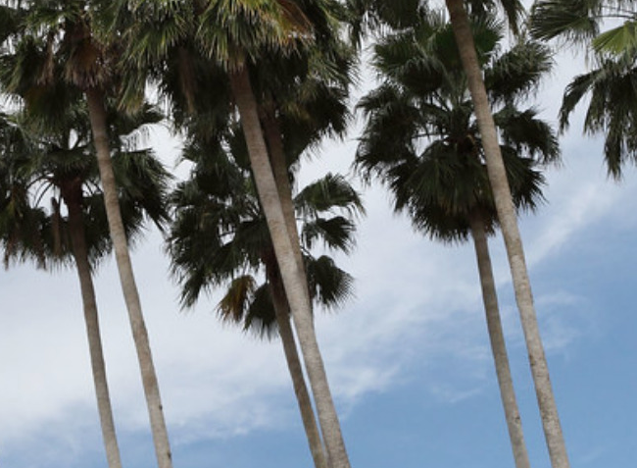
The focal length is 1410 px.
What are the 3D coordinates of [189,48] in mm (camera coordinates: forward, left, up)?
(25356, 2318, 3335)

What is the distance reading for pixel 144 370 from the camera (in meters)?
25.4

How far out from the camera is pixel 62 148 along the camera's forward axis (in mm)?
30079

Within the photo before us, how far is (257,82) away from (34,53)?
445 cm

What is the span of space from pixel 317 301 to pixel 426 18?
7938 mm

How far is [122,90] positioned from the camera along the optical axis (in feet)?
86.1

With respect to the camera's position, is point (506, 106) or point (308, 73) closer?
point (308, 73)

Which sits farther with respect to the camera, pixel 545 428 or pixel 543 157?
pixel 543 157

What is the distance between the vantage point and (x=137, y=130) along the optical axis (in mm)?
31353

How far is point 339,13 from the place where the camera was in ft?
86.6

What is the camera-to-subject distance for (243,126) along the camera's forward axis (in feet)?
82.0

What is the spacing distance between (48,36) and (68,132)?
3373 mm

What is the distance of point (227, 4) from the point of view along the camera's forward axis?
77.9ft

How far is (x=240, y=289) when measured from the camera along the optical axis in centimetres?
3290

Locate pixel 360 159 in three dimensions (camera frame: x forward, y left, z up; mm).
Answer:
(32520, -939, 1703)

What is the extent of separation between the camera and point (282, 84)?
2652 cm

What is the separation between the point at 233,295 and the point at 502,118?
7.35 metres

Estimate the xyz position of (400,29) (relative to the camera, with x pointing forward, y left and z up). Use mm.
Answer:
(29280, -1664, 4183)

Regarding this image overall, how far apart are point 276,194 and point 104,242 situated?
26.8ft

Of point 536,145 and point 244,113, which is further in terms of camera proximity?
point 536,145

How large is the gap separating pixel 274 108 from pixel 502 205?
17.5ft
